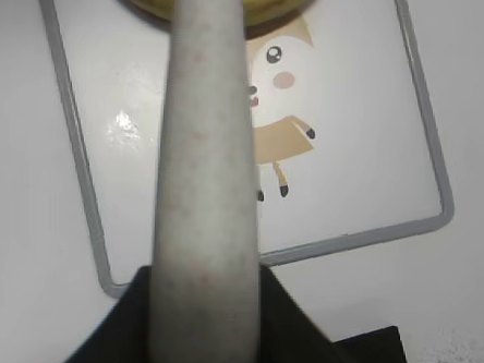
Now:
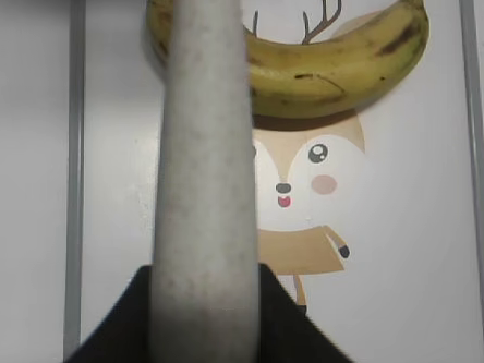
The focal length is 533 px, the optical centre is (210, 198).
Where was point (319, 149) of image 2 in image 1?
[274, 51]
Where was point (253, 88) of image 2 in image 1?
hidden
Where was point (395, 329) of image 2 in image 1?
[362, 189]
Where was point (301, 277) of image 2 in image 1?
[278, 162]
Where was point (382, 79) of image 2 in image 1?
out of view
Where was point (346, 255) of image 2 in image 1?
[312, 136]
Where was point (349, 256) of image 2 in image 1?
[315, 137]
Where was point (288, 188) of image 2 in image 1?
[254, 89]
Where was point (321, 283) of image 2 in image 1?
[295, 164]
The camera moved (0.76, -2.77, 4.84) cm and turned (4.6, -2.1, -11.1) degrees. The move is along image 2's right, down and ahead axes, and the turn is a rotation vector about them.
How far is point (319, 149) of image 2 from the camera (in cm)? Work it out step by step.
Same point in image 1: (274, 51)
Lens distortion: small
With the camera's turn undone = (274, 51) rotated by (-4.6, 2.1, 11.1) degrees = (315, 112)
Parallax in y = 112 - 149 = -37 px
Pixels from centre = 112 - 198 = -86 px
Depth = (focal length · move down - pixels from centre · move ahead) / parallax = (533 · (-2.77) - (-86) · 4.84) / (-37) = (-1476.41 - (-416.24)) / (-37) = -1060.17 / (-37) = 28.7 cm
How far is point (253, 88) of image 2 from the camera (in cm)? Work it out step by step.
Same point in image 1: hidden, so can't triangulate
Depth ≈ 25.6 cm
